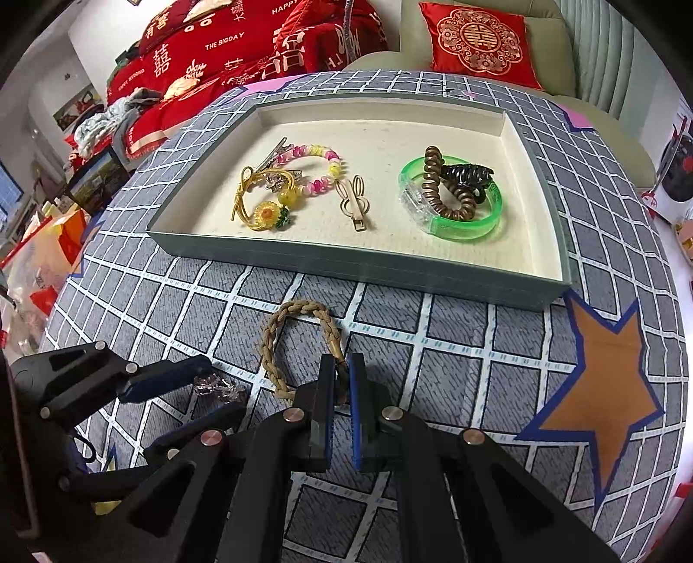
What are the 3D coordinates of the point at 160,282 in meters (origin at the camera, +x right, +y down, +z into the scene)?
(-0.149, -0.011, 0.187)

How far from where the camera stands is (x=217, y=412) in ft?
0.38

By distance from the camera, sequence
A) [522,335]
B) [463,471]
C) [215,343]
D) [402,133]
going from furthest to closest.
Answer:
[402,133], [215,343], [522,335], [463,471]

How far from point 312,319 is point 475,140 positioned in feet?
0.77

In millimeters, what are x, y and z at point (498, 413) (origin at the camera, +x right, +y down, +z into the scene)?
(81, 60, 109)

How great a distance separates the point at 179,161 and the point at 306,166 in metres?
0.23

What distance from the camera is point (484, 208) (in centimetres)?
16.5

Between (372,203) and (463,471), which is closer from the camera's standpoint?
(463,471)

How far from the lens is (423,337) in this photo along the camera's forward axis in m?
0.13

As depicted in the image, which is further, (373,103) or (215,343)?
(373,103)

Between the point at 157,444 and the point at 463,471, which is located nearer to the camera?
the point at 463,471

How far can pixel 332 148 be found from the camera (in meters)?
0.22

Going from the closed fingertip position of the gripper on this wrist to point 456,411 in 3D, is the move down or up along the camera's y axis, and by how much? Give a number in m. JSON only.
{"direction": "down", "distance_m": 0.021}

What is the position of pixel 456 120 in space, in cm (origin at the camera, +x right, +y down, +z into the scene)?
(12.2, -18.3, 21.3)

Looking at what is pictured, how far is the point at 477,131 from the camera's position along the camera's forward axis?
214mm

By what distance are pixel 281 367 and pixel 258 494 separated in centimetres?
9.4

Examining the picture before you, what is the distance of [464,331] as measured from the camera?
0.433ft

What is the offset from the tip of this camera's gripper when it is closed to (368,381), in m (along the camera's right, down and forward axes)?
(0.010, -0.004, -0.031)

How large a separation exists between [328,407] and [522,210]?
0.19 m

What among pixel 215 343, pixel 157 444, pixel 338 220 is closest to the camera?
pixel 157 444

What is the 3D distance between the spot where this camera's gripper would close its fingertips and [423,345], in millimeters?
44

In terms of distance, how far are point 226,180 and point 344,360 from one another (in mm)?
210

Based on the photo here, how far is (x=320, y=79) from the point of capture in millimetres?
360

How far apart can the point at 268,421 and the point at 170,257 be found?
0.631ft

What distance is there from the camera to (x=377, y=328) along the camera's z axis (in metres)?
0.14

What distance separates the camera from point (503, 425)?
0.345 feet

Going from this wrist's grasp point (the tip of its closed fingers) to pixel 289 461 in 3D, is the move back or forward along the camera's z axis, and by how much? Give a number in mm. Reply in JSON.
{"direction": "back", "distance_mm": 63}
